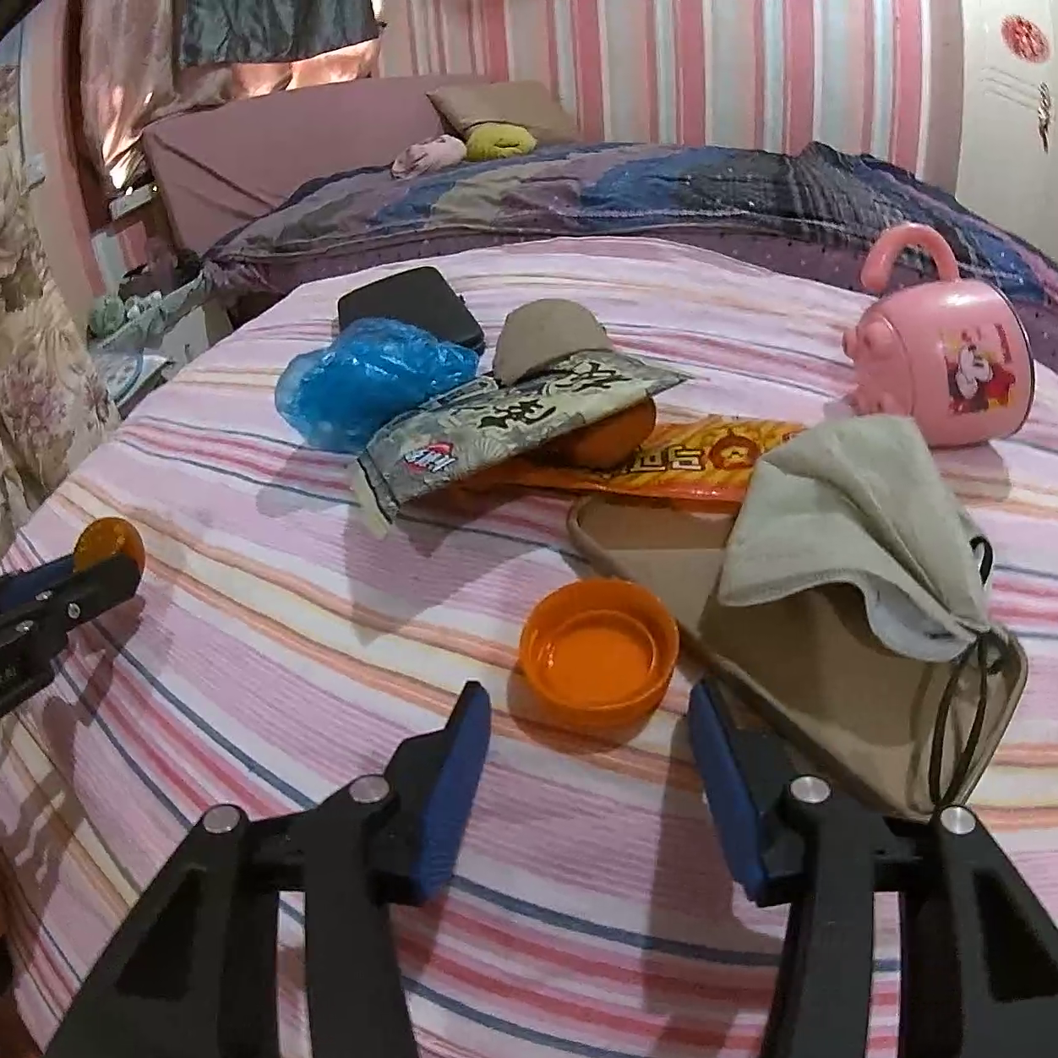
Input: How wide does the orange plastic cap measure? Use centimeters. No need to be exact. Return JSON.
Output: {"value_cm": 4}
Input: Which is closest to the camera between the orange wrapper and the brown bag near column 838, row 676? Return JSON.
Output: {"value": "brown bag"}
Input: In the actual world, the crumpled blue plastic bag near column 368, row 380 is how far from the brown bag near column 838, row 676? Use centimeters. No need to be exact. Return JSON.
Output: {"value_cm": 19}
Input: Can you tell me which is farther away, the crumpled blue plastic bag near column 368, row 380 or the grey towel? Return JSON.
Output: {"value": "crumpled blue plastic bag"}
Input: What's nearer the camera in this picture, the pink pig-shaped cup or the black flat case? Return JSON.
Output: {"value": "pink pig-shaped cup"}
